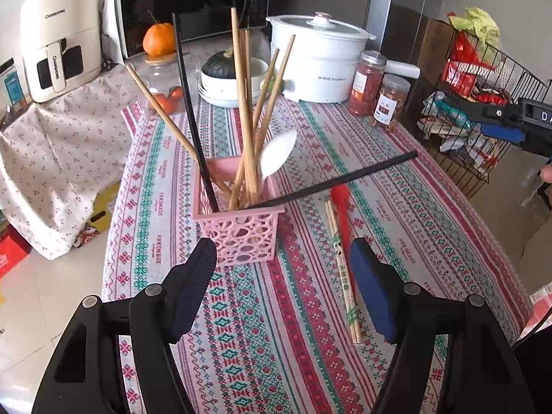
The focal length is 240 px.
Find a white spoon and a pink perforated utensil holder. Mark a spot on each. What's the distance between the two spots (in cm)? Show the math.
White spoon: pixel (277, 150), depth ≈ 21.8 cm
Pink perforated utensil holder: pixel (243, 236), depth ≈ 22.1 cm
Difference in the image plane ≈ 8.7 cm
Depth difference = 22.1 − 21.8 = 0.3 cm
Straight-line distance = √(difference in the image plane² + depth difference²) = √(8.7² + 0.3²) = 8.7 cm
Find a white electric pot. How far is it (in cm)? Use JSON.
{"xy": [326, 50], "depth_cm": 42.8}
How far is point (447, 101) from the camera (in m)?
0.571
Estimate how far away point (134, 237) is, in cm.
26.4
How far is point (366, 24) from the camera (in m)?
0.608
